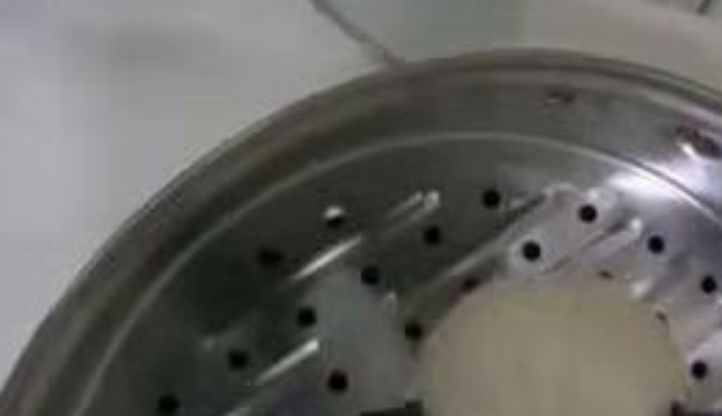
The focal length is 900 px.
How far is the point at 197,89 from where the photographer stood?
444 millimetres

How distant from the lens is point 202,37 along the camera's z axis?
0.448 meters

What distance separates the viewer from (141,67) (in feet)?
1.455

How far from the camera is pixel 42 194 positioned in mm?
432

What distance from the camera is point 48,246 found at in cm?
42.9

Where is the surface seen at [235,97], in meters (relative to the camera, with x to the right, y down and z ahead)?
(-0.057, -0.053, 0.445)

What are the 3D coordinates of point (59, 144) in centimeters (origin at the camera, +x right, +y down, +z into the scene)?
(-13.4, -2.9, 43.6)

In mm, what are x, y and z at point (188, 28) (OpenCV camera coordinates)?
(-80, -85, 448)

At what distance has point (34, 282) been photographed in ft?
1.398

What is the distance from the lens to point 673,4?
46.2 centimetres

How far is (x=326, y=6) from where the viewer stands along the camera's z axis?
1.484 feet

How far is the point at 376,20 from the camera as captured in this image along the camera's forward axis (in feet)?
1.479
